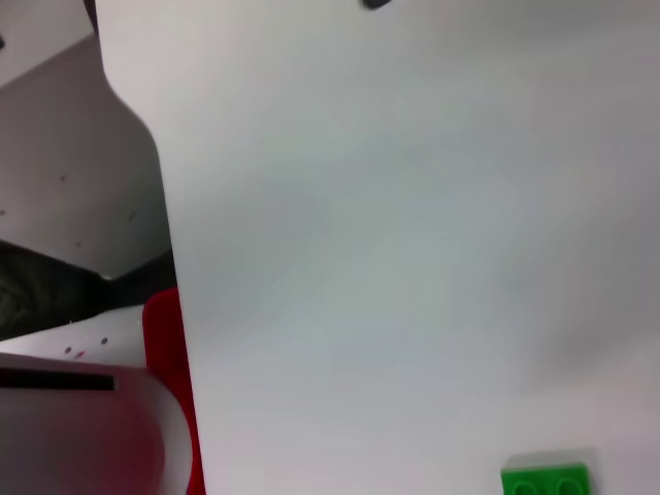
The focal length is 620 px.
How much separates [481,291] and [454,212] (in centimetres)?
3.7

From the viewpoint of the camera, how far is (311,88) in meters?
0.312

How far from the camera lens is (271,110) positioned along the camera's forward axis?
12.42 inches

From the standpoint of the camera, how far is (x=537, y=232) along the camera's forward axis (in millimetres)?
270

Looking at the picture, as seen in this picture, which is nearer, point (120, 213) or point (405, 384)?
point (405, 384)

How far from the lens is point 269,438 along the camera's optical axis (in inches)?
11.00

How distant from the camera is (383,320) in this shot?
279mm

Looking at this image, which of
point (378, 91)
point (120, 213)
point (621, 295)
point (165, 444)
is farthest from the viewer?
point (120, 213)

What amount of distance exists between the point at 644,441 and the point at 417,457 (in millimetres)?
88

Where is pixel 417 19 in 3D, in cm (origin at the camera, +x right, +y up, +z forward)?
(3.9, 11.3, 30.6)

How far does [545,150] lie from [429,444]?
0.449 feet

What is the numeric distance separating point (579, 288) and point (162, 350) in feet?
2.117

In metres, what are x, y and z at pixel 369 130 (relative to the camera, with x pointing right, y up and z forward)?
(0.016, 0.057, 0.300)

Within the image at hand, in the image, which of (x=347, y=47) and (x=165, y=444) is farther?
(x=165, y=444)

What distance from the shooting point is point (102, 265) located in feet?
3.614

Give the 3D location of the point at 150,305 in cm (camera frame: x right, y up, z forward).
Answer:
(-24.5, -7.4, 82.5)

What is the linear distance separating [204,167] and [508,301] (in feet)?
0.534

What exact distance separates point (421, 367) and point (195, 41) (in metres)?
0.208

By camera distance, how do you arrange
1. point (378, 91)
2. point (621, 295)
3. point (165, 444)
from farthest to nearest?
point (165, 444) > point (378, 91) > point (621, 295)

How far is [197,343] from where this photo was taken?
0.299m

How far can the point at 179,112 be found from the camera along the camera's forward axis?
1.079 ft

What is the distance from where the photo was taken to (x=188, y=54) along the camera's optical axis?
0.336 m
